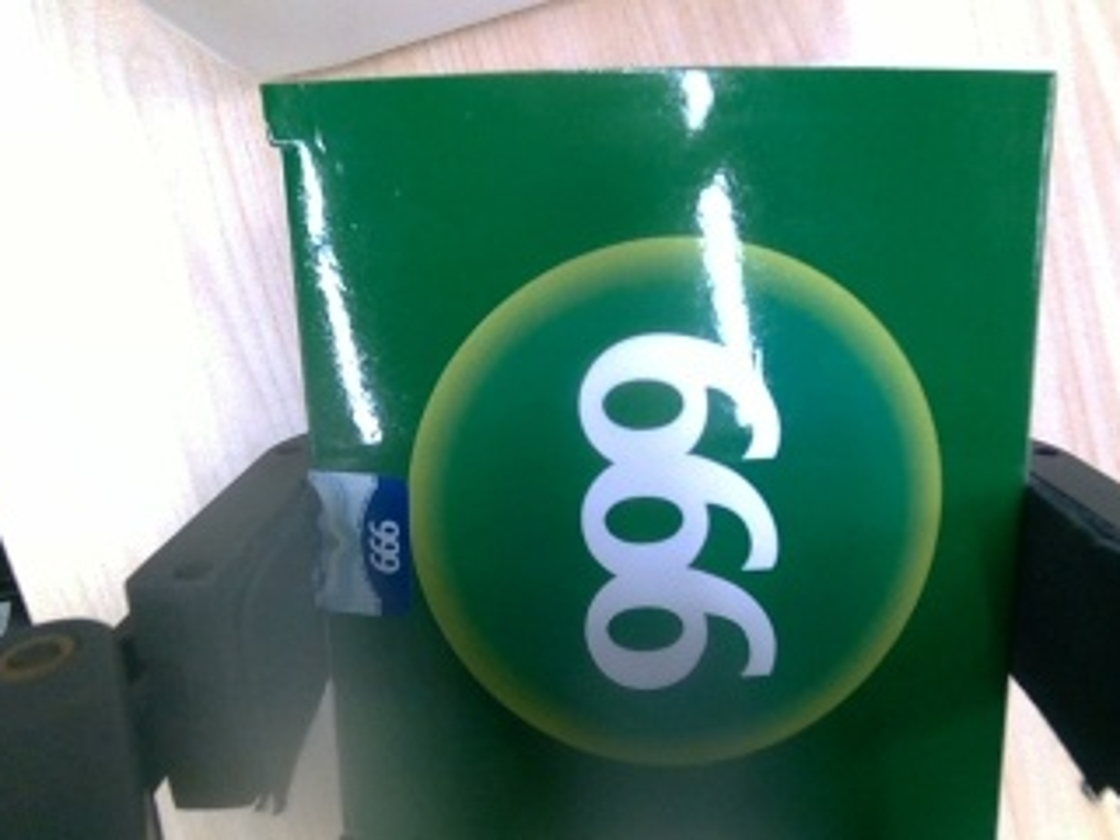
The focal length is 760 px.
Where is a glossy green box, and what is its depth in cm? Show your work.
Pixel: (670, 278)
Endpoints: (315, 456), (1022, 451)
Size in pixels = sqrt((1022 - 315)^2 + (456 - 451)^2) = 707 px
Physical size ≈ 7.4 cm
Distance from the camera = focal length * physical size / size in pixels = 760 * 7.4 / 707 = 8.0 cm
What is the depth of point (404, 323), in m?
0.077
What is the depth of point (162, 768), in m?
0.067
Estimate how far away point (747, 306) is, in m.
0.075
